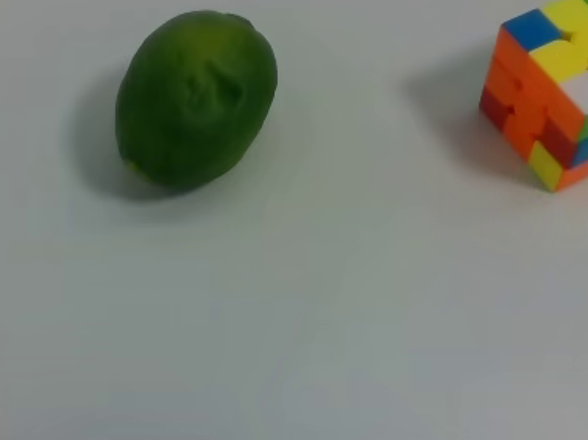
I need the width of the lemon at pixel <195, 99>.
My estimate is 5.1 centimeters.
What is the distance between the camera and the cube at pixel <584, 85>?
It's roughly 30.8 centimeters from the lens.
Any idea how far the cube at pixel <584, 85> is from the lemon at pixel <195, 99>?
Roughly 12.7 centimeters.
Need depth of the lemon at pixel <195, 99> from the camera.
About 31.8 centimeters.
